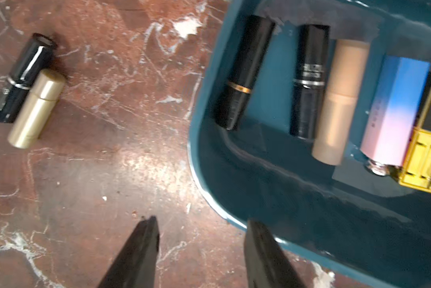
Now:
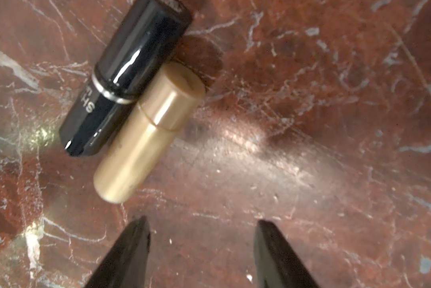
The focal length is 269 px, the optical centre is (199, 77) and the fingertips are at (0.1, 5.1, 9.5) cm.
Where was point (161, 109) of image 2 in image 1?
[43, 90]
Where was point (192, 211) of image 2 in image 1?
[69, 158]
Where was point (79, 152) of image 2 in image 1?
[2, 120]
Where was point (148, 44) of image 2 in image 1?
[34, 59]
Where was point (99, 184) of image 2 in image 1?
[12, 138]
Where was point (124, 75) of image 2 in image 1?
[25, 75]
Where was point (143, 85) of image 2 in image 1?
[33, 79]
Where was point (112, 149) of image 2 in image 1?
[19, 116]
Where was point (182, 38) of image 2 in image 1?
[55, 58]
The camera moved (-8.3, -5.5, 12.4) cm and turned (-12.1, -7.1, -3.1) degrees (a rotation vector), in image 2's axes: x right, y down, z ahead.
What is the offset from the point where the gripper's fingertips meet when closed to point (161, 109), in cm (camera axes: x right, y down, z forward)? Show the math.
In image 1: (43, 90)
Lens distortion: small
With the camera's turn undone = (43, 90) rotated by (12.1, 7.1, 3.1) degrees = (84, 26)
Shift in y = 26 - 109 = -83 px
Pixels from centre = 26 - 77 = -51 px
Depth = (focal length * move down - pixels from centre * move ahead) / shift = (269 * (-5.5) - (-51) * 12.4) / (-83) = (-1479.5 - (-632.4)) / (-83) = -847.1 / (-83) = 10.2 cm
Right of the camera = (x - centre x) * depth / focal length = (161 - 199) * 10.2 / 269 = -1.4 cm
Down from the camera = (y - centre y) * depth / focal length = (109 - 77) * 10.2 / 269 = 1.2 cm
Offset = (right, down, depth) - fingertips = (-1.4, 1.2, 10.2) - (0.1, 5.1, 9.5) = (-1.5, -3.9, 0.7) cm
Between the fingers? no
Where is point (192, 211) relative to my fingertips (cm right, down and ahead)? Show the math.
In image 1: (69, 158)
Lens distortion: small
With the camera's turn undone = (69, 158) rotated by (12.1, 7.1, 3.1) degrees = (110, 91)
Shift in y = 91 - 211 = -120 px
Pixels from centre = 91 - 77 = 14 px
Depth = (focal length * move down - pixels from centre * move ahead) / shift = (269 * (-5.5) - 14 * 12.4) / (-120) = (-1479.5 - 173.6) / (-120) = -1653.1 / (-120) = 13.8 cm
Right of the camera ≈ -0.4 cm
Down from the camera ≈ 6.4 cm
Offset = (right, down, depth) - fingertips = (-0.4, 6.4, 13.8) - (0.1, 5.1, 9.5) = (-0.5, 1.3, 4.3) cm
Between the fingers? no
